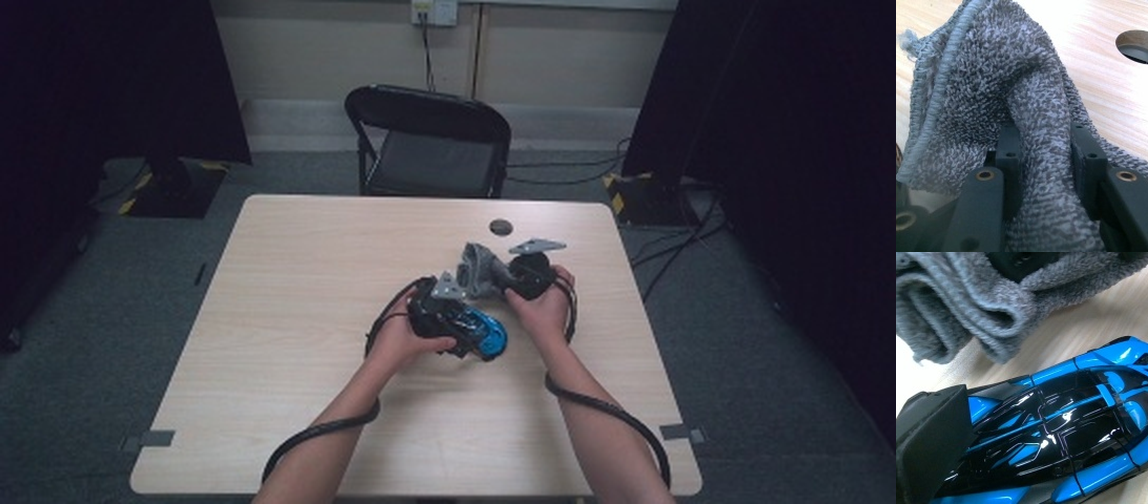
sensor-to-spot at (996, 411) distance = 10 centimetres.
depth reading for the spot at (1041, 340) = 16 centimetres.
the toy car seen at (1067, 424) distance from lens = 9 centimetres.
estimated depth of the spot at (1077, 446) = 9 centimetres.
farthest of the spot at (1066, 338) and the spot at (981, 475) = The spot at (1066, 338).
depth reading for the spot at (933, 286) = 11 centimetres.
